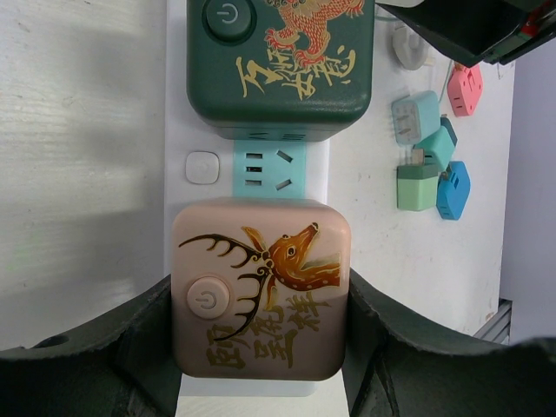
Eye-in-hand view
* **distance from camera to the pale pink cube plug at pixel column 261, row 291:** 10 cm
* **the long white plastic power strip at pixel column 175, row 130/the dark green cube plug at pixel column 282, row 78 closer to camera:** The dark green cube plug
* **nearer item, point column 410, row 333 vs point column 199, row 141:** Point column 410, row 333
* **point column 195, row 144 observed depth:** 15 cm
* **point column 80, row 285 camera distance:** 16 cm
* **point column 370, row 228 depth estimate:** 31 cm
